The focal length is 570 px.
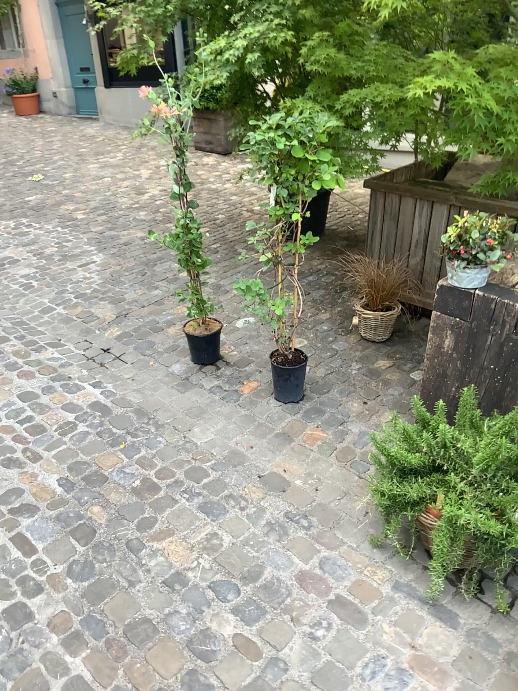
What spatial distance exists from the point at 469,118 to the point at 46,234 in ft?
12.2

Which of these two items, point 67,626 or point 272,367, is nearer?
point 67,626

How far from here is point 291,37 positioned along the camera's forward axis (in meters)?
3.23

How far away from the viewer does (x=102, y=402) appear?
8.93 ft

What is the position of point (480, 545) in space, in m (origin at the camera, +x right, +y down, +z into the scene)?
(0.67, 0.63, 1.73)

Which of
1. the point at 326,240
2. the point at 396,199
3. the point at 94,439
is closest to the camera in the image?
the point at 94,439

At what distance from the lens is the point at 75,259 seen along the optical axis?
14.6ft

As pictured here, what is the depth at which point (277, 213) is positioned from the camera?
92.0 inches

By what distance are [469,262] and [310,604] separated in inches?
48.1

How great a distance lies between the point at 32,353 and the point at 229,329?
1.11 m

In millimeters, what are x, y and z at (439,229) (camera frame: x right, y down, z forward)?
(1005, -599, 3168)

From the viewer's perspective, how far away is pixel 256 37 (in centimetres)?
307

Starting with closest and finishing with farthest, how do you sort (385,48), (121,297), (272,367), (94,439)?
1. (94,439)
2. (272,367)
3. (385,48)
4. (121,297)

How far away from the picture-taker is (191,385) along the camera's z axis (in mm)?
2871

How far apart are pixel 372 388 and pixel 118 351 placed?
1399 mm

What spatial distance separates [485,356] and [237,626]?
1.21 meters

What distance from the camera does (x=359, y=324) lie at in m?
3.17

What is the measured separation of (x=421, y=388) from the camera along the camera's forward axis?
7.32 ft

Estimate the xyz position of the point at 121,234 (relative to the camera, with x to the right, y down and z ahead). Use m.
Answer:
(-1.17, -0.89, 4.93)

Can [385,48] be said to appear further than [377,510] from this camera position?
Yes

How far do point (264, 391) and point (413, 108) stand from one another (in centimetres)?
148

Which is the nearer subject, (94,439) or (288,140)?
(288,140)

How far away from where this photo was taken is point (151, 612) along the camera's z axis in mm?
1698
